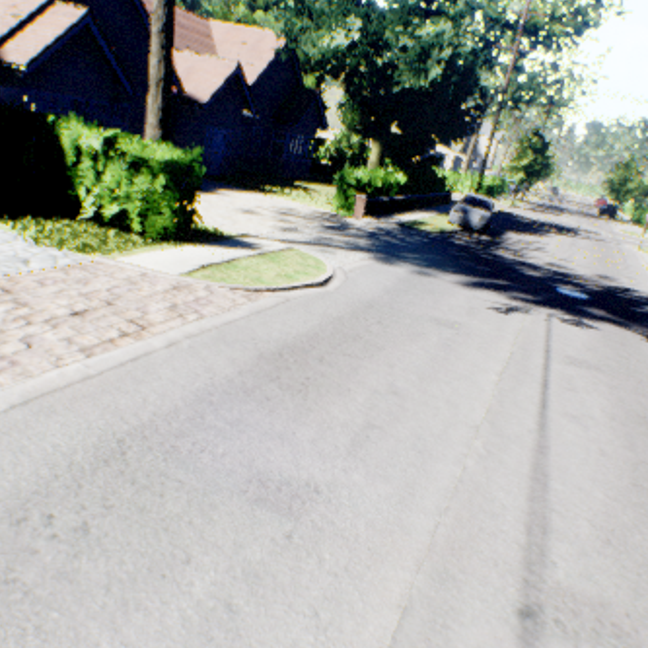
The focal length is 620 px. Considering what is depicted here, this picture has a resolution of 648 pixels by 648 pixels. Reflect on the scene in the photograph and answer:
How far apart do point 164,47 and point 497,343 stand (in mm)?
10083

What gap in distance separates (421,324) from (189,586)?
891 centimetres

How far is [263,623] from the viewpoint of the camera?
4.28m

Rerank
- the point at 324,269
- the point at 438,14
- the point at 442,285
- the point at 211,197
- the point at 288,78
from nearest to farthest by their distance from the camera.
the point at 324,269 → the point at 442,285 → the point at 211,197 → the point at 438,14 → the point at 288,78

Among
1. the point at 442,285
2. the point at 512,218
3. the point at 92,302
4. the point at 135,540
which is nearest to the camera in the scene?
the point at 135,540

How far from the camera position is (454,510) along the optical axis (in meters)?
6.17

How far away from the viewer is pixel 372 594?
15.7 feet

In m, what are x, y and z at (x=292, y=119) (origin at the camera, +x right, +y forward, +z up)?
(-1.82, 37.71, 12.08)

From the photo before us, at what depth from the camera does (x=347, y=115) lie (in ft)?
141

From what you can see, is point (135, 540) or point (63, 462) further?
point (63, 462)

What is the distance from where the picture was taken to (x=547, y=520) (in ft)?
20.7

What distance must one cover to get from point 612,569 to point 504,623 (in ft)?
5.29

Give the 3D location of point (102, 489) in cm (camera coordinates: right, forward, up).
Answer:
(-193, 539, -145)

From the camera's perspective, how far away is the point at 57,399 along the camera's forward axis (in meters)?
6.74

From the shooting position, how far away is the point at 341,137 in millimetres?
42876

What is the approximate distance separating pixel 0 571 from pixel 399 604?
9.53ft

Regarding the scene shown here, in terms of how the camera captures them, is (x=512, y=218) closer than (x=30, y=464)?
No

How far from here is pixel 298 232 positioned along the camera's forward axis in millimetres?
20271

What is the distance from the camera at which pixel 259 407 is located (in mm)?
7526

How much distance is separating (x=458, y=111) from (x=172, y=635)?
32.8m

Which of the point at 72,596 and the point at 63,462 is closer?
the point at 72,596

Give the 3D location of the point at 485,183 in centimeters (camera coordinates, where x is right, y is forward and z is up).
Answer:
(1510, 5841, 1293)

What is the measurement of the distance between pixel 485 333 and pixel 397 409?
5.32 m
